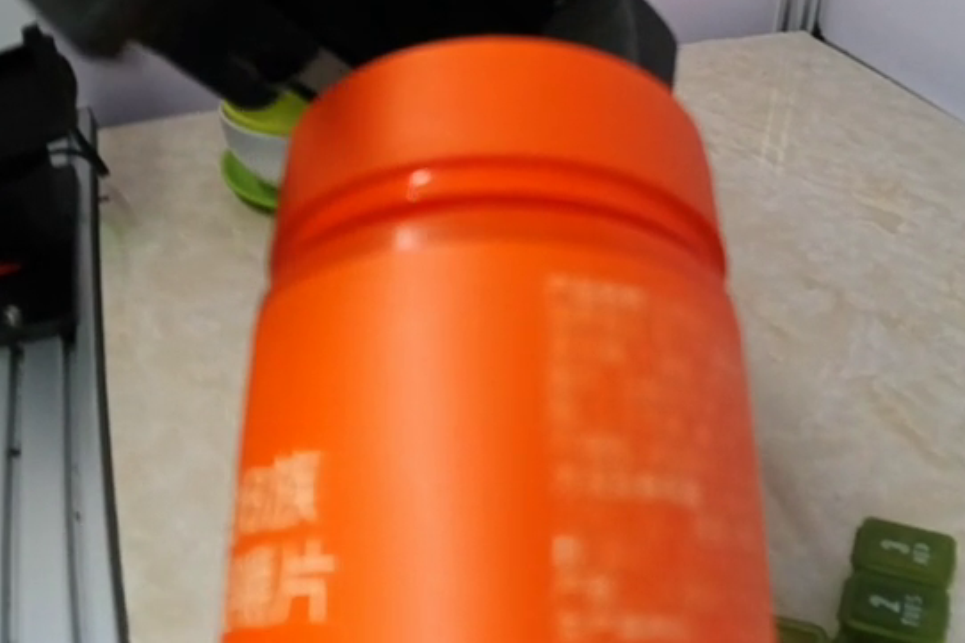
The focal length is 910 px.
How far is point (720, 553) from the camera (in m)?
0.066
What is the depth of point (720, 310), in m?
0.080
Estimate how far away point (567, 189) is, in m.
0.077
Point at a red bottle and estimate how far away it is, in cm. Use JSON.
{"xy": [502, 462], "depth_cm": 6.4}
